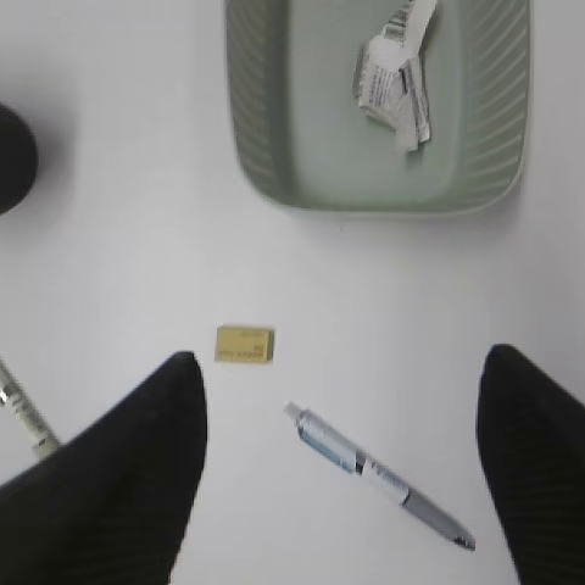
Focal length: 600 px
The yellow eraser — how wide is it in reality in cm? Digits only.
2.1
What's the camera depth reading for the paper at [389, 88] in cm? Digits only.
37.5
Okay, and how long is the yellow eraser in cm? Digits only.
3.3
